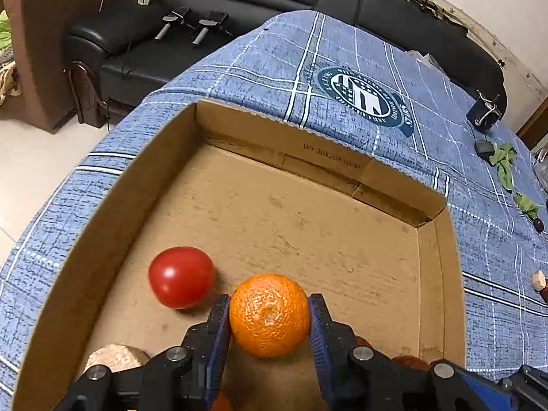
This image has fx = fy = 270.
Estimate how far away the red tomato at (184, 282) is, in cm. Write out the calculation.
Real size ~ 2.8 cm
Endpoints: (168, 248), (195, 303)
Size in the image = sqrt((195 - 168)**2 + (303 - 248)**2) = 61 px
Distance = focal length * real size / size in the image = 270 * 2.8 / 61 = 12.4 cm
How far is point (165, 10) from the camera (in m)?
0.91
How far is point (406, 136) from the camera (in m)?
0.28
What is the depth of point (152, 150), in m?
0.14
